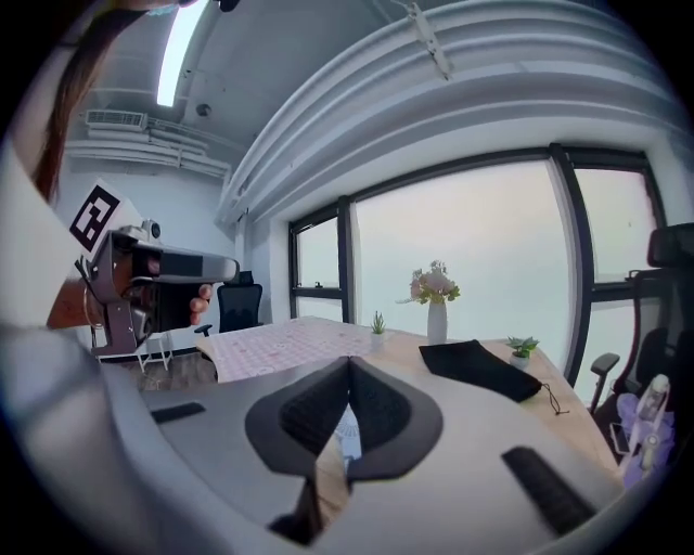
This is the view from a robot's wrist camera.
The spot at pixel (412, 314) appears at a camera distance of 117 cm.
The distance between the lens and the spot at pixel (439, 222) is 102 cm.
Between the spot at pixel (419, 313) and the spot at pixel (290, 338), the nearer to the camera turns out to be the spot at pixel (290, 338).
